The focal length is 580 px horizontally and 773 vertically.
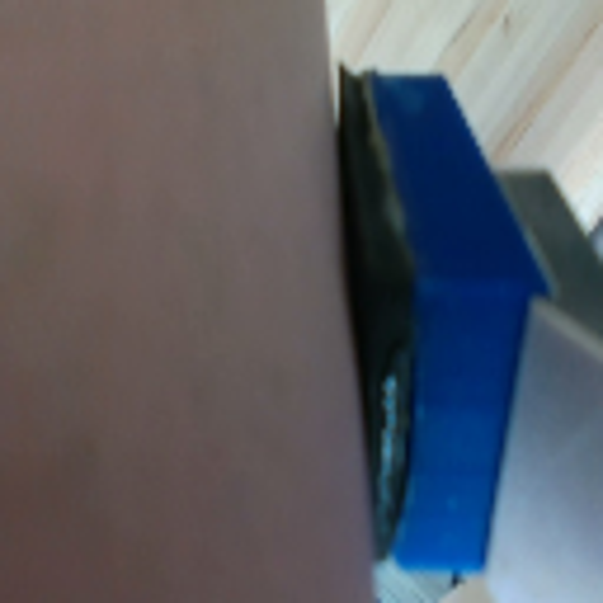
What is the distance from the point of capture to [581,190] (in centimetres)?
73.4

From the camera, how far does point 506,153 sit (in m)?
0.700

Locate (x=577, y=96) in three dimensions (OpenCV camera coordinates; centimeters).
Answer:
(32.0, -17.8, 68.5)

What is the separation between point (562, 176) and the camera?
72.3cm

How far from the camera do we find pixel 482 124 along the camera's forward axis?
685 millimetres

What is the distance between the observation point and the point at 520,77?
66.9 centimetres

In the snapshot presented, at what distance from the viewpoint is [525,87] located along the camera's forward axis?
0.674 m

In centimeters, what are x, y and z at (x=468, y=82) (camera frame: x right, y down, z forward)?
(18.9, -18.5, 66.4)

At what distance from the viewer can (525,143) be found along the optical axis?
699 millimetres

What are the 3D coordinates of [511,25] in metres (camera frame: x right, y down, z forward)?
(0.230, -0.226, 0.646)

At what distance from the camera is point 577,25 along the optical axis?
0.655m

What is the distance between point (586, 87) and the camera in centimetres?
68.3
